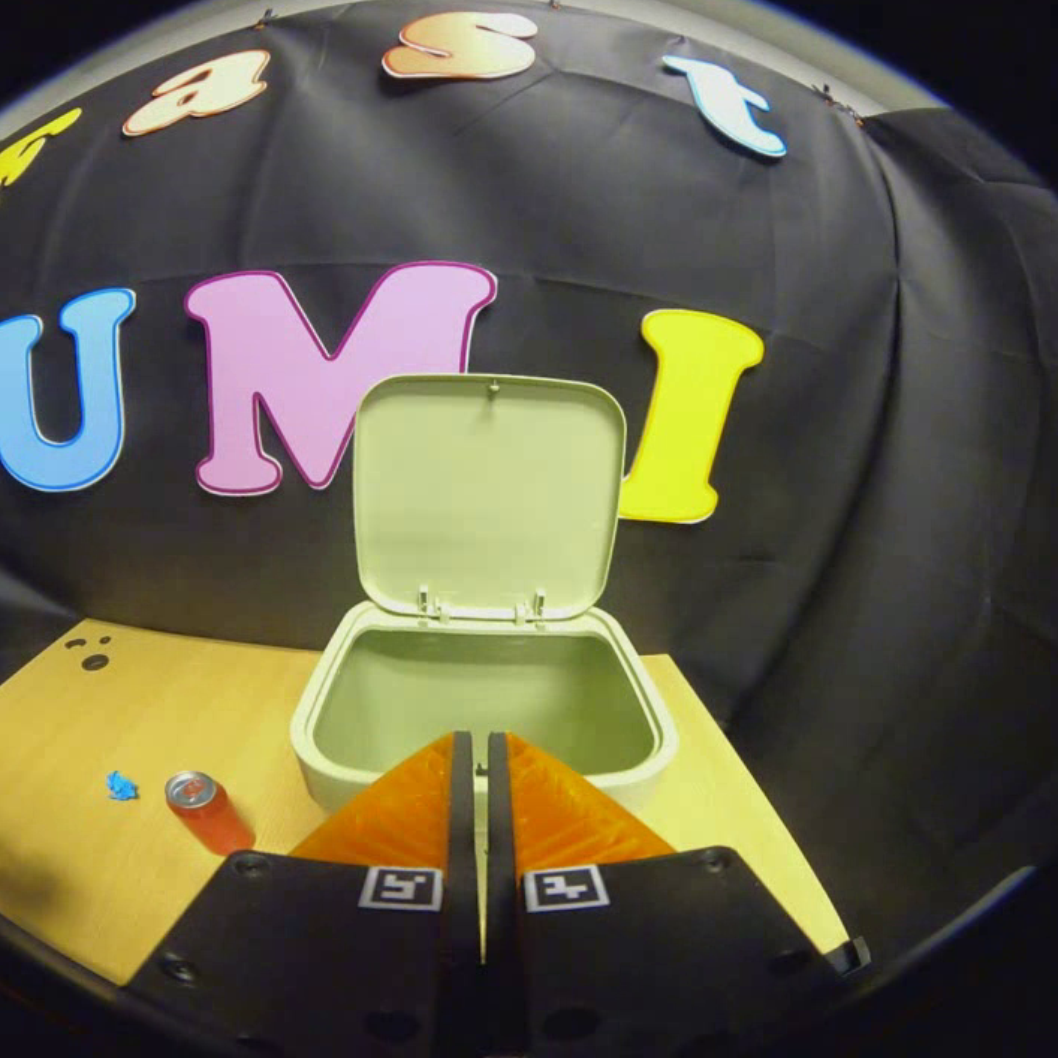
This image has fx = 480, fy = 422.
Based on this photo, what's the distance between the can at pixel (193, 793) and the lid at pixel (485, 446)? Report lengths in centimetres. 41.4 cm
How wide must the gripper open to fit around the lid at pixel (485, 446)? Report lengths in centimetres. 18.0 cm
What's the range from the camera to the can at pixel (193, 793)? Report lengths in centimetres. 31.0 cm
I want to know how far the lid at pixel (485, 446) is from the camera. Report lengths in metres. 0.307 m
